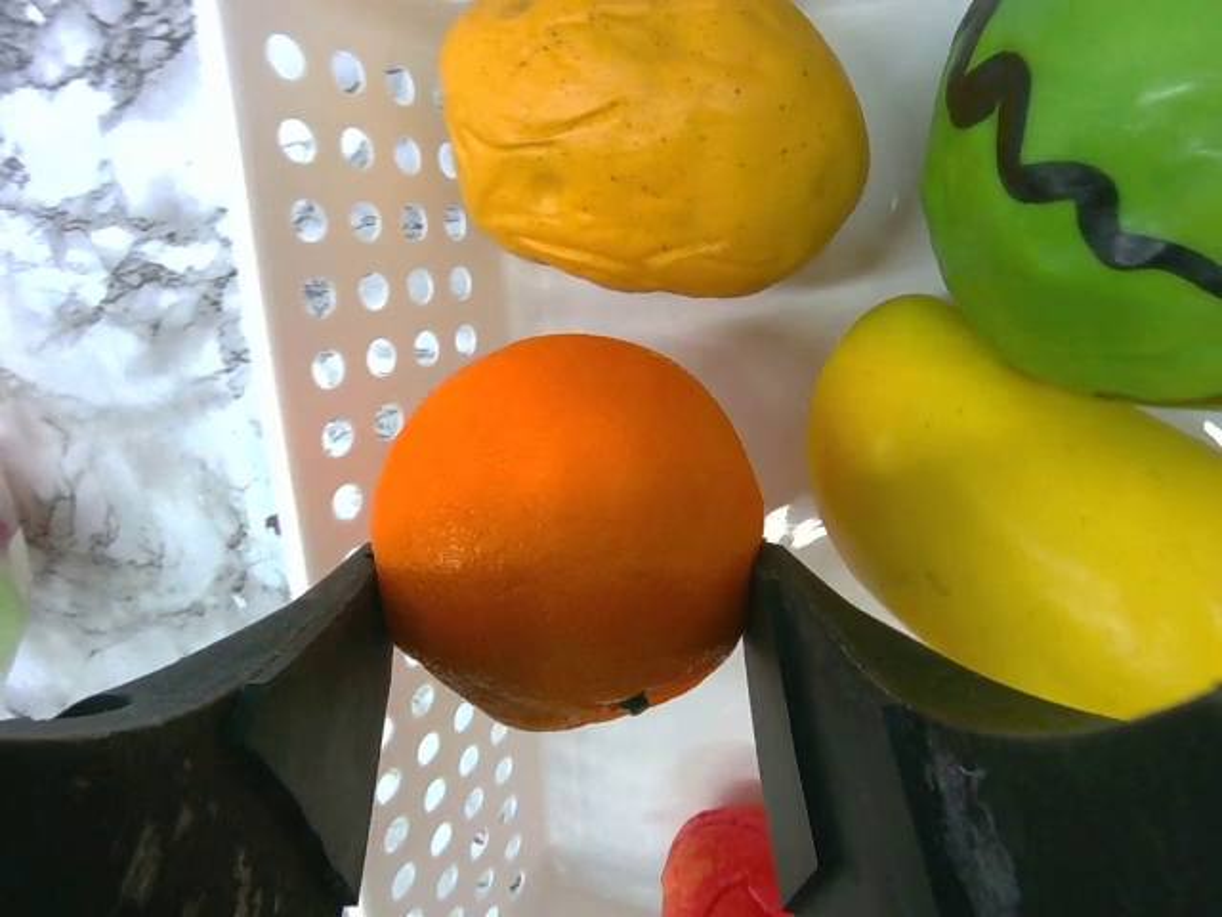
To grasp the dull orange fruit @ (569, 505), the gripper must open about 66 millimeters.
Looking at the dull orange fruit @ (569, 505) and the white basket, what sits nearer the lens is the dull orange fruit.
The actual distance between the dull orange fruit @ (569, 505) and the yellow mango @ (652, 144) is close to 63 millimeters.
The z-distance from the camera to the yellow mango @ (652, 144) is 126 millimeters.
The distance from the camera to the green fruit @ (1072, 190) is 91 millimeters.
